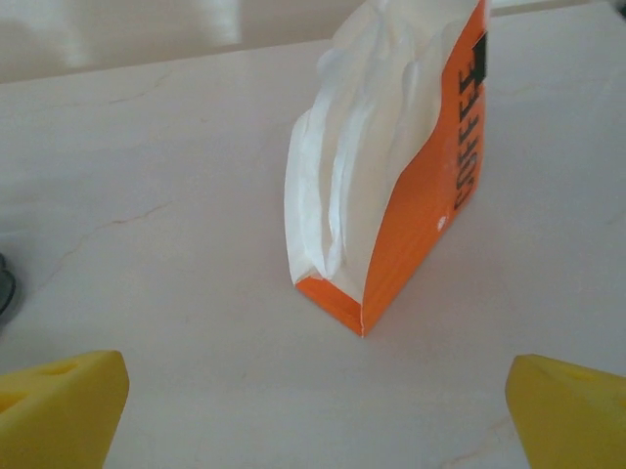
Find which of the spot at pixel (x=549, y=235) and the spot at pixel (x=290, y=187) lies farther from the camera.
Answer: The spot at pixel (x=549, y=235)
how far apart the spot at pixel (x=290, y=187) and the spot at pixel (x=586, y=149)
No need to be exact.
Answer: ~22 cm
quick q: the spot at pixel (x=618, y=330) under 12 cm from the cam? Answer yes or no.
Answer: No
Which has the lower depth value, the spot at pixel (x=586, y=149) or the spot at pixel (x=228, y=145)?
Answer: The spot at pixel (x=586, y=149)
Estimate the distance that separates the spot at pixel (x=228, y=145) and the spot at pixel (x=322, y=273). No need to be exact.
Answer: ~16 cm
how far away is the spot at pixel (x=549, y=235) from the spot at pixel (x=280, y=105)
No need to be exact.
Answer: ~24 cm
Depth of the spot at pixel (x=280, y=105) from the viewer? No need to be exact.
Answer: ~35 cm
